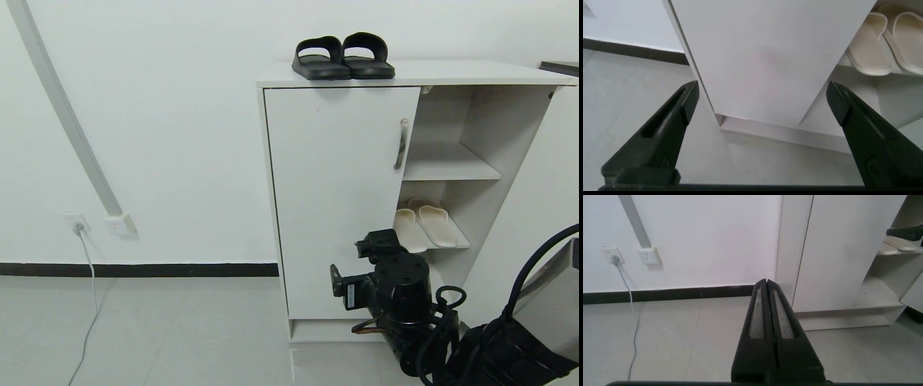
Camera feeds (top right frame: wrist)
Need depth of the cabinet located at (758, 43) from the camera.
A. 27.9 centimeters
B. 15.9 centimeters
A.

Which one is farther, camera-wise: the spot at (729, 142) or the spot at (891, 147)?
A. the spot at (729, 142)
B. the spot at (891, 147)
A.

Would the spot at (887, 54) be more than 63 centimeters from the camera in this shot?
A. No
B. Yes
A.

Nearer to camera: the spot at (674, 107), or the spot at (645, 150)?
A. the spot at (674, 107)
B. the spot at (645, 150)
B.

